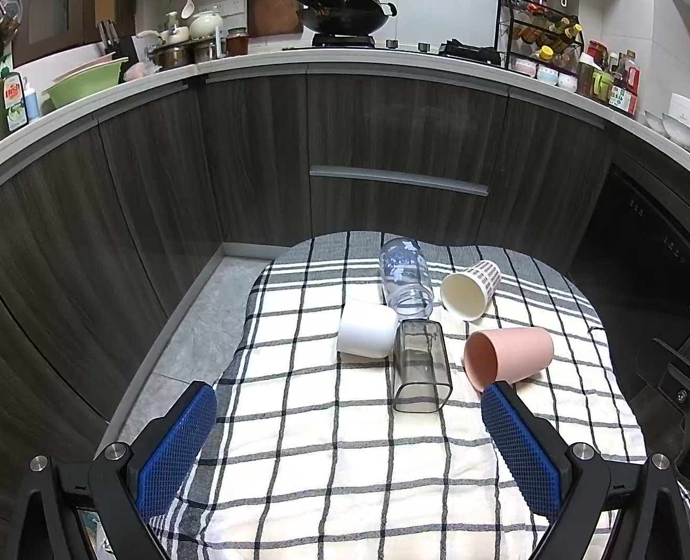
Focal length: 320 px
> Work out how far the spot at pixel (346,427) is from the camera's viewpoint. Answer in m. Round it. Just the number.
0.32
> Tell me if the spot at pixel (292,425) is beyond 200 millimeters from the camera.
Yep.
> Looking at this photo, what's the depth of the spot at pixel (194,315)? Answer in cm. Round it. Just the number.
108
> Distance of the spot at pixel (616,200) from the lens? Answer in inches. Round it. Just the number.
28
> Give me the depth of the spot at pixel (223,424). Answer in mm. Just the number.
316
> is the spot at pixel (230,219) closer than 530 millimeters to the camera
Nope.
